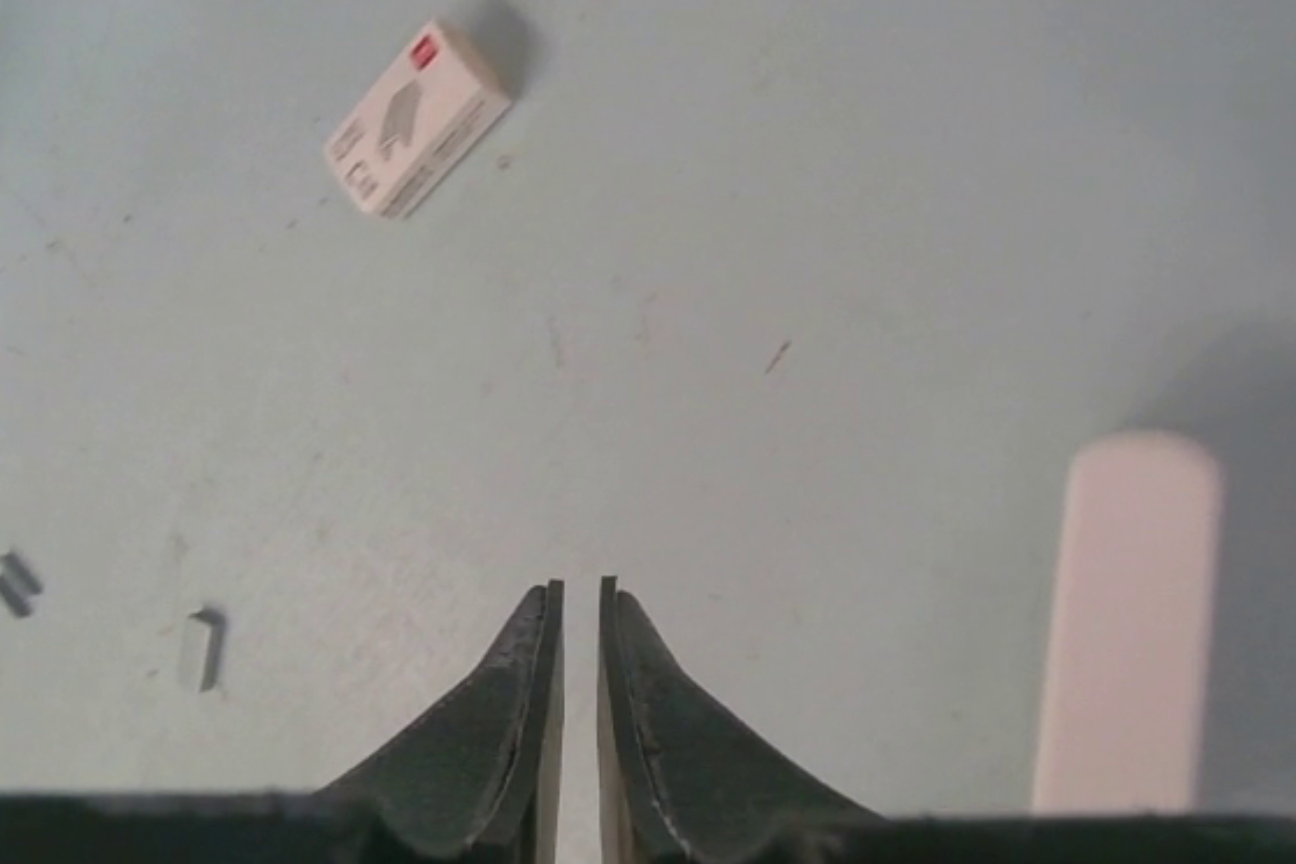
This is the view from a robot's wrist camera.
Determine the physical width of the small white box.
Around 32 mm across.
length the small white box please
I'd guess 57 mm.
